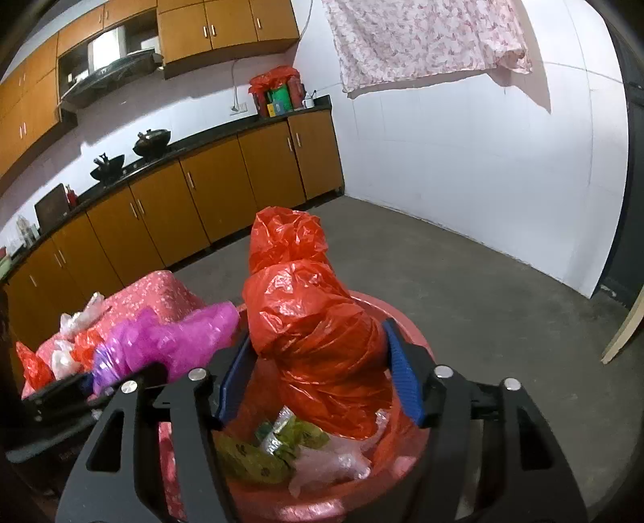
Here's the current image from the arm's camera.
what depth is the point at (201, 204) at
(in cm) 146.3
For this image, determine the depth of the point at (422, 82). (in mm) 915
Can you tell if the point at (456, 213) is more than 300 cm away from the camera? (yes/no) no
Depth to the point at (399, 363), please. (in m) 0.087
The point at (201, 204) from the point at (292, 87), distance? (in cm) 122.4
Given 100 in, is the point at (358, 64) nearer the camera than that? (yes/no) yes
